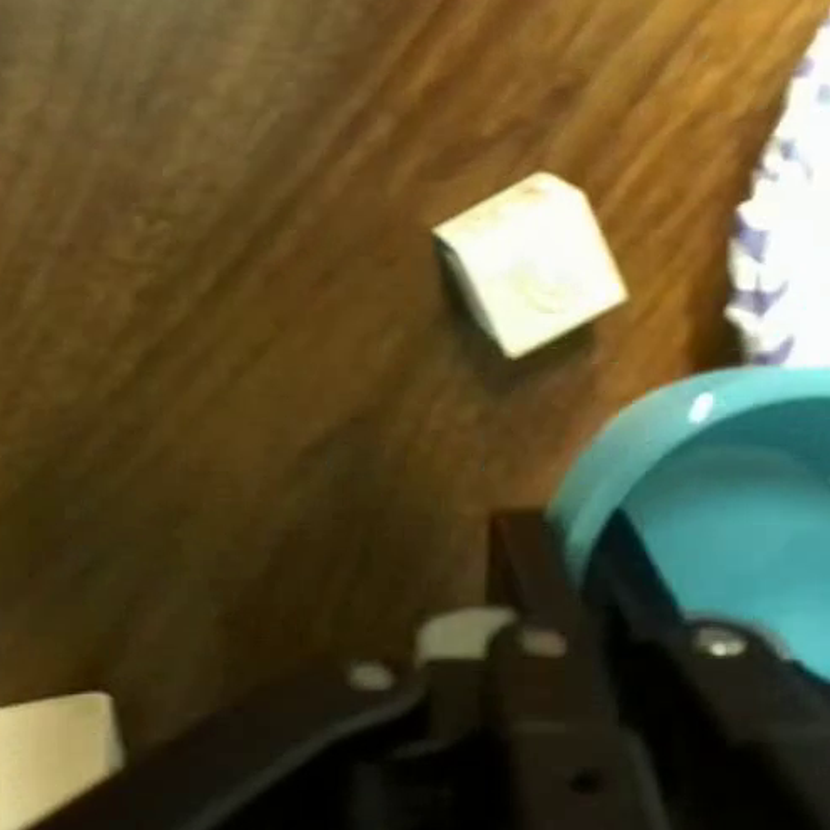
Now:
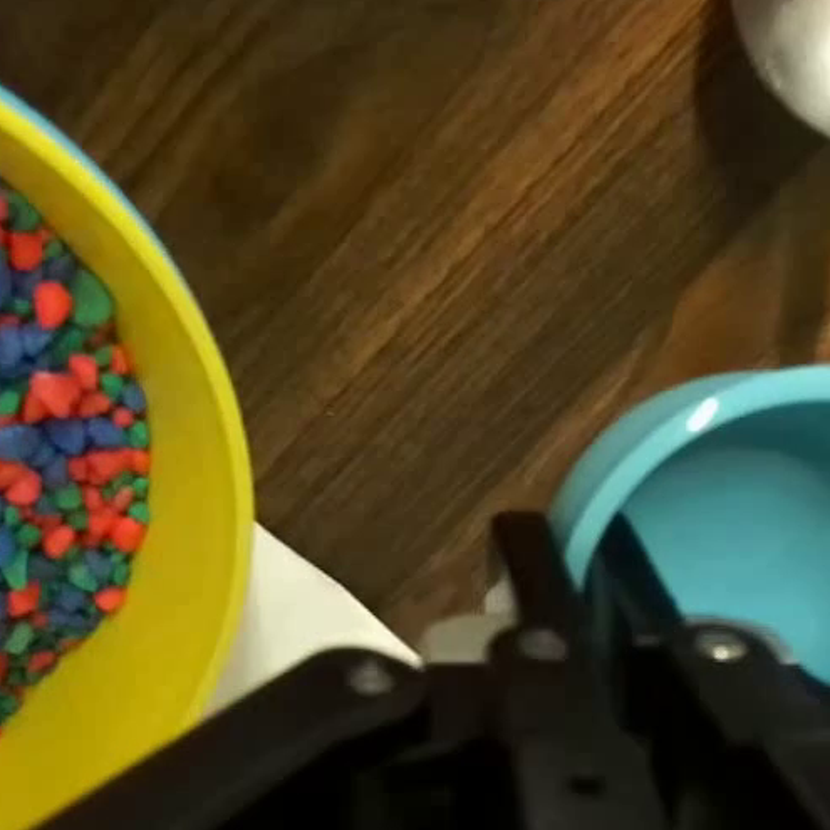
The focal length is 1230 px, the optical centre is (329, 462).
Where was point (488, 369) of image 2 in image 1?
out of view
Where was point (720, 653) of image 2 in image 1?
on the gripper
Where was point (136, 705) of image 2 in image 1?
out of view
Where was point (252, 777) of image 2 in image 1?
on the gripper
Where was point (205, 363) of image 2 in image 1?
out of view
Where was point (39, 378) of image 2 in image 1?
out of view
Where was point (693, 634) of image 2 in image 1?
on the gripper
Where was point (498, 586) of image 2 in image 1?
on the gripper
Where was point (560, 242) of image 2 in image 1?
out of view
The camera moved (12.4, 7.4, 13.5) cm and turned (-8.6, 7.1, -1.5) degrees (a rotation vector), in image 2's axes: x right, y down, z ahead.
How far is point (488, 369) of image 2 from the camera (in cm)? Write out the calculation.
Match in image 1: out of view, so can't triangulate
Depth ≈ 29.4 cm
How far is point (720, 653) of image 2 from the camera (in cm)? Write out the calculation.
Match in image 1: it moves with the camera, so can't triangulate
Depth ≈ 12.6 cm
